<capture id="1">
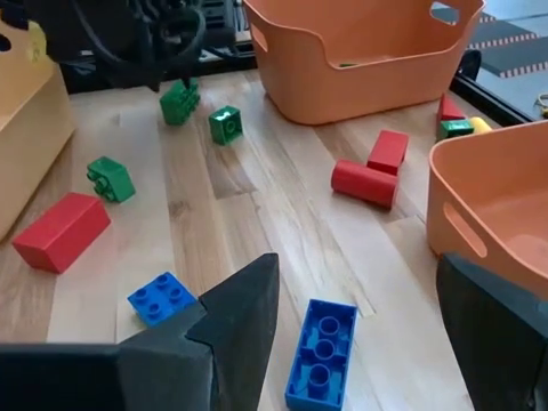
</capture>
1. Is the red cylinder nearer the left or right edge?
Right.
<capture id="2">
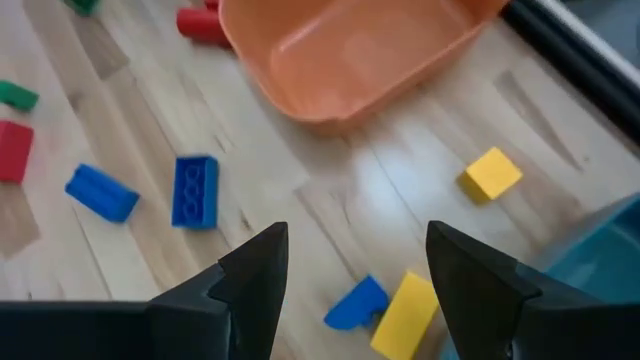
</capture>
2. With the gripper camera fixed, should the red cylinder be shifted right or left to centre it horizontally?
Right.
